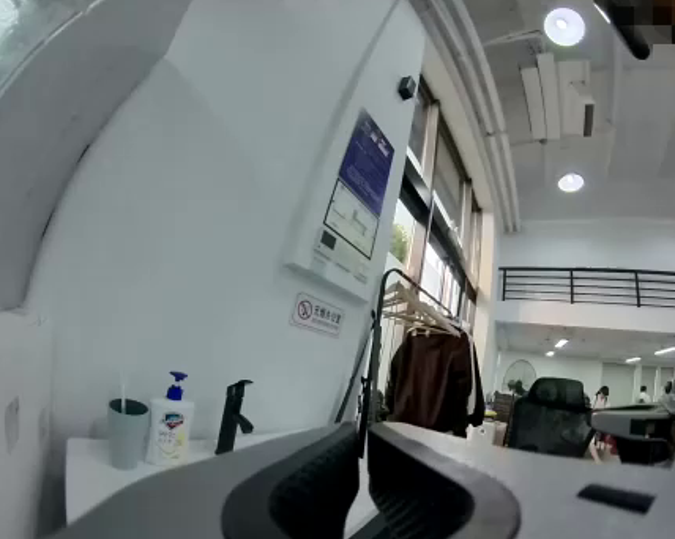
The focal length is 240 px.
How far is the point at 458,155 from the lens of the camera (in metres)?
3.79

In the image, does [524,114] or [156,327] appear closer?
[156,327]

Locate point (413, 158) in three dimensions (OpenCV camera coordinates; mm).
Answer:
(786, -1207, 2392)

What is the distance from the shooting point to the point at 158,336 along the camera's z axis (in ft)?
1.57

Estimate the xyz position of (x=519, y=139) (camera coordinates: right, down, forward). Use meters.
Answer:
(3.293, -2.593, 3.541)

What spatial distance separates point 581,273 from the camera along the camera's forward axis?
3878mm

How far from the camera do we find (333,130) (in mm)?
961

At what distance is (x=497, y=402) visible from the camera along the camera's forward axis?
3.07m

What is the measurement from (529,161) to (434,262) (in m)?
3.67

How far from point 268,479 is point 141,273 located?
595 millimetres

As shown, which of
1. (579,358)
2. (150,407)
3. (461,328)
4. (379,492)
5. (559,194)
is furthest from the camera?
(559,194)

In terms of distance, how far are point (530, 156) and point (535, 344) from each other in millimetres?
4081

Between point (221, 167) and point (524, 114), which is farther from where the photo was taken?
point (524, 114)

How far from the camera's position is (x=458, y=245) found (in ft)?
9.60

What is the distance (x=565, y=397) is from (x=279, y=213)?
1.75 m

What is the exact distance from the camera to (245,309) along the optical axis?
0.66 meters

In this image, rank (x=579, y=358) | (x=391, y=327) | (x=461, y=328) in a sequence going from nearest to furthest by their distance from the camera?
1. (x=461, y=328)
2. (x=391, y=327)
3. (x=579, y=358)

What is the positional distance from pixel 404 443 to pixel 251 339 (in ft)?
2.19

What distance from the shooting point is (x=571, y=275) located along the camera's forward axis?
397.2 cm

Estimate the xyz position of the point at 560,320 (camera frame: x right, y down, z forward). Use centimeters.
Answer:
(483.9, 94.3, 380.0)

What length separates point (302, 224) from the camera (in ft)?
2.60

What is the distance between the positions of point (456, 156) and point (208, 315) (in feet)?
14.87

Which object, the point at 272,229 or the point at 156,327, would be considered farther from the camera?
the point at 272,229
